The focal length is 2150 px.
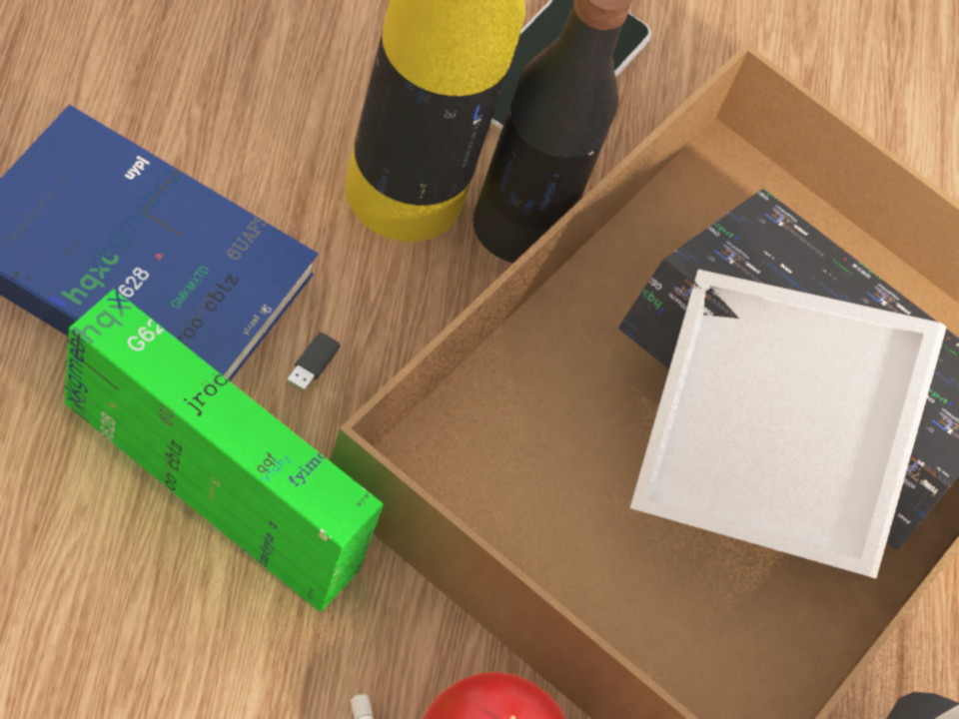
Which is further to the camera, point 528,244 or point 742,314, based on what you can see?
point 528,244

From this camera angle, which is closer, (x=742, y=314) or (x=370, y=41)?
(x=742, y=314)

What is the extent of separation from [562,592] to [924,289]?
1.124 feet

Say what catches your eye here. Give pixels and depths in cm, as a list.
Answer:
- bottle (551, 132): 123.5 cm
- tray (789, 421): 119.0 cm

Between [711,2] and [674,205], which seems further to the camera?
[711,2]

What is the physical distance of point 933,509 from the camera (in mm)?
1313

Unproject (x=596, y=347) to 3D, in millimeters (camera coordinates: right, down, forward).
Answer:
(72, -8, 1326)

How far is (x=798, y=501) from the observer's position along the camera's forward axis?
3.871 feet

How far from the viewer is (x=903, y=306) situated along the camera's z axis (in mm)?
1319

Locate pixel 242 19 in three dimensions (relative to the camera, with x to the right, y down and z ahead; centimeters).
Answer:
(-15.5, -22.2, 140.5)

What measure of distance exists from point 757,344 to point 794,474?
0.078m

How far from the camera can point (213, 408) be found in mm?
1157

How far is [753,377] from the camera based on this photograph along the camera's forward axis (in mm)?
1205

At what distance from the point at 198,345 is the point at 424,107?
0.623 ft

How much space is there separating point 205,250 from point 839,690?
17.69 inches

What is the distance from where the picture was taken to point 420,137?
1250 mm

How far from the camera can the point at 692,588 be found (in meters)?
1.253

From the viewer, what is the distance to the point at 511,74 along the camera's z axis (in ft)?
4.644
